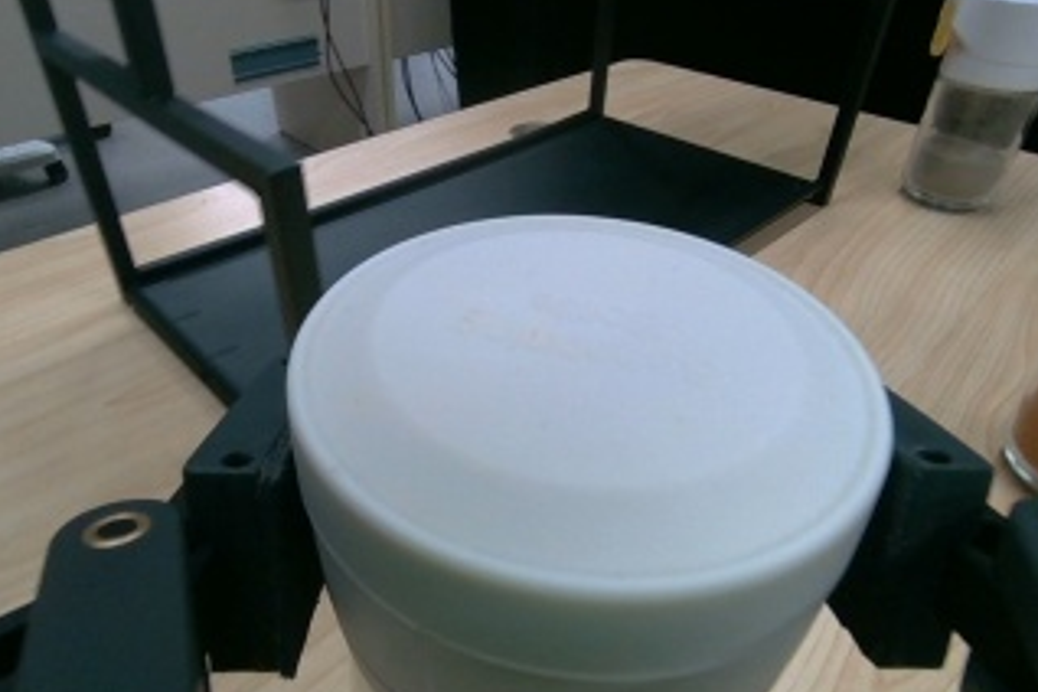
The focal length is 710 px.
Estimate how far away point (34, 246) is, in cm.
41.9
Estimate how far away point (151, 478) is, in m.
0.274
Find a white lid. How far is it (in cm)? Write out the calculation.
Location: (589, 406)
Edges: (295, 445), (889, 445)
Size in the image = 889 - 295 = 594 px
Actual size ≈ 5.6 cm
Depth = focal length * actual size / size in the image = 710 * 5.6 / 594 = 6.7 cm
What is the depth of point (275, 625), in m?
0.074
